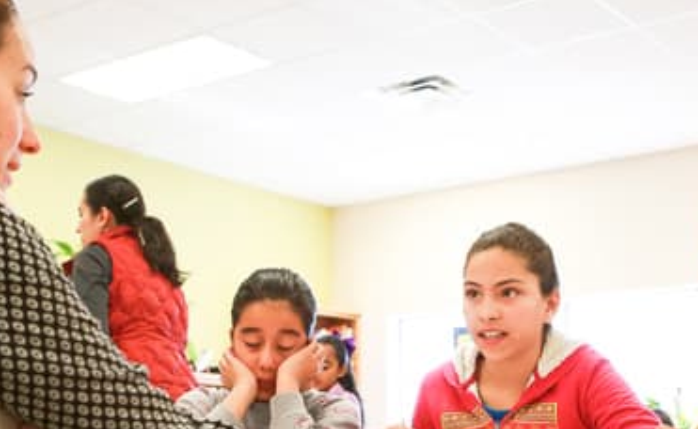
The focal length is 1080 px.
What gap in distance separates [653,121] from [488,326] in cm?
465

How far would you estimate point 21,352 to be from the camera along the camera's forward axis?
902mm

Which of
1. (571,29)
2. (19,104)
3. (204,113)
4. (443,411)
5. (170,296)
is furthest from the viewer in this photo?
(204,113)

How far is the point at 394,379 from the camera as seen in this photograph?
26.2 ft

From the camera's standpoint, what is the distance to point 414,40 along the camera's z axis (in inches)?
200

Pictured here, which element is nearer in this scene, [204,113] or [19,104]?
[19,104]

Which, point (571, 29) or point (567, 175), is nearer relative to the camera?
point (571, 29)

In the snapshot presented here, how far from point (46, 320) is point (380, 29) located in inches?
164

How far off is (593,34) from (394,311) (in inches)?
135

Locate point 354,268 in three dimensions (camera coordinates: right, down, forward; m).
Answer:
(0.05, 0.41, 8.29)

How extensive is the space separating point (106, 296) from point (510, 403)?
194 cm

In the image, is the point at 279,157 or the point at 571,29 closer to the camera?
the point at 571,29

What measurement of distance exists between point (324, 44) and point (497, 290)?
3.31 m

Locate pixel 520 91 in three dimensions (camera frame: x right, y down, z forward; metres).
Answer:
(0.92, -0.66, 5.76)

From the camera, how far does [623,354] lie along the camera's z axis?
23.2ft

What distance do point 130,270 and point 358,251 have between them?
4777 millimetres

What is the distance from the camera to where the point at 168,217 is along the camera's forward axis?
23.2 feet

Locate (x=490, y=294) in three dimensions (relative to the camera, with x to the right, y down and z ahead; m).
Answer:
(0.26, 0.15, 1.98)

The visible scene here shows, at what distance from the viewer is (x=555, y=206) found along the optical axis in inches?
287

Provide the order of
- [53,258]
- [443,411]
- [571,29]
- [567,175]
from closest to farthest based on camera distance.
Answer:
[53,258] → [443,411] → [571,29] → [567,175]

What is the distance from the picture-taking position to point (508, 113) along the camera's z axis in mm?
6126

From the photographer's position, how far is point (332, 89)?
5741 millimetres

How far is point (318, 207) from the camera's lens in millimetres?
8401
